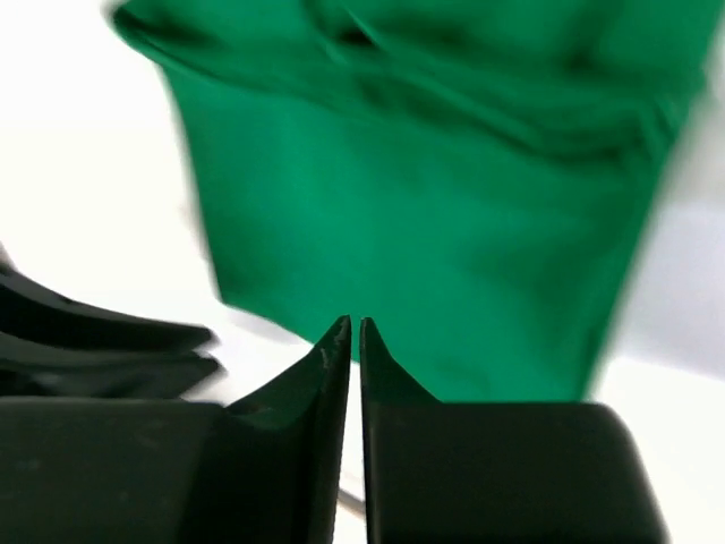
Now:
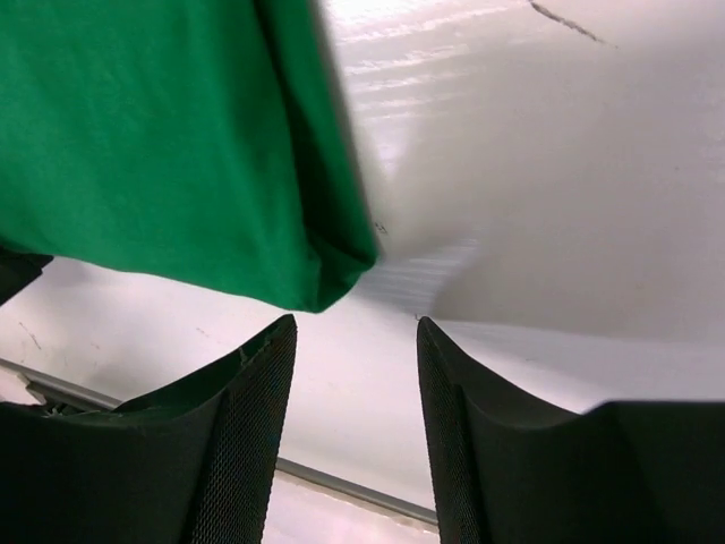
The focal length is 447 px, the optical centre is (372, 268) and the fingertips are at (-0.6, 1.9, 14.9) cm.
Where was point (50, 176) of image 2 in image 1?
[336, 290]
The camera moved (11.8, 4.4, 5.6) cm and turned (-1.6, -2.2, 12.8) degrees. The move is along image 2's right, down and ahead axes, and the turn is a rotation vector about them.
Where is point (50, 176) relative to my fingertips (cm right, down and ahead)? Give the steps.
In image 1: (336, 290)
Lens distortion: small
Without the rotation = (336, 290) rotated by (1.6, 2.2, -12.8) degrees = (357, 283)
Parallax in x = 357 - 50 = 307 px
Pixels from centre = 357 - 372 = -15 px
Depth = (focal length × move right - pixels from centre × move ahead) / parallax = (447 × 11.8 - (-15) × 5.6) / 307 = (5274.6 - (-84)) / 307 = 5358.6 / 307 = 17.5 cm
Right of the camera ≈ -12.9 cm
Down from the camera ≈ -3.7 cm
Offset = (right, down, depth) - fingertips = (-12.9, -3.7, 17.5) - (-0.6, 1.9, 14.9) = (-12.3, -5.6, 2.6) cm
Between the fingers? no
